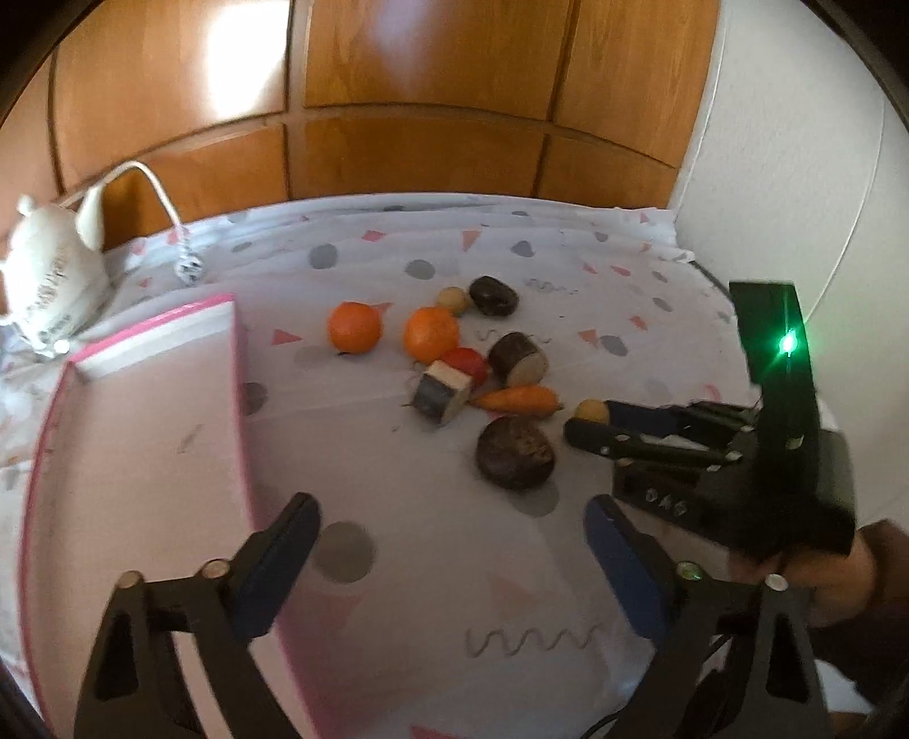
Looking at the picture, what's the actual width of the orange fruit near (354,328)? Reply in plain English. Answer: 38 mm, roughly.
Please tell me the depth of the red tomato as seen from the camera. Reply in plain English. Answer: The red tomato sits about 222 mm away.
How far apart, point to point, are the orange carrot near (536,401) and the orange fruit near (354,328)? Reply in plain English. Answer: My estimate is 128 mm.
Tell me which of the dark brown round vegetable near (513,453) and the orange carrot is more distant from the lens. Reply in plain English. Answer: The orange carrot.
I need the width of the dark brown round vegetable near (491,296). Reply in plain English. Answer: About 44 mm, judging by the image.
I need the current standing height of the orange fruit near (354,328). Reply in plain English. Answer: Its top is 30 mm up.
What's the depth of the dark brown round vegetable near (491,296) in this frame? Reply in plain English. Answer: The depth is 283 mm.
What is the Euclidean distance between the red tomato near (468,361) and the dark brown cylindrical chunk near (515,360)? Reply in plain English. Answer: Around 30 mm, point to point.
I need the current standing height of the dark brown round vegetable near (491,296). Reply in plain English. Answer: It stands 20 mm high.
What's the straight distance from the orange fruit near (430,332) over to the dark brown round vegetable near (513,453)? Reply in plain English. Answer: About 99 mm.
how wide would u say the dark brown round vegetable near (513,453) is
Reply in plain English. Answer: Maybe 43 mm.
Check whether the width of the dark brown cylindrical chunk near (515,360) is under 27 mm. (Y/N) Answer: N
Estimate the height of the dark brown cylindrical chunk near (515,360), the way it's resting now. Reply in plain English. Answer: It's 29 mm tall.
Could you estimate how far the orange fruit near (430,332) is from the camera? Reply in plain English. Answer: Depth: 228 mm.
